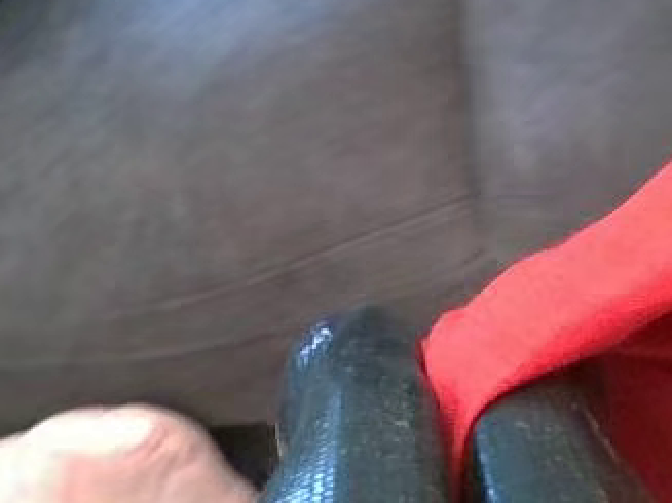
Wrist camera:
Which object lies further away from the lens, the surface at (535, 269) or the surface at (229, 269)?
=> The surface at (229, 269).
Between the surface at (535, 269) and the surface at (299, 99), how far is it in millimeters?
=> About 492 mm.
How far does the camera sit from the surface at (299, 99) in millimeters?
=> About 557 mm.
checking depth order, the surface at (436, 237) or the surface at (190, 70) nearer the camera?
=> The surface at (436, 237).
distance from camera to the surface at (68, 380) in millimeters?
=> About 609 mm.
I'd like the distance from the camera to the surface at (136, 395). (Unit: millimeters)
=> About 612 mm.
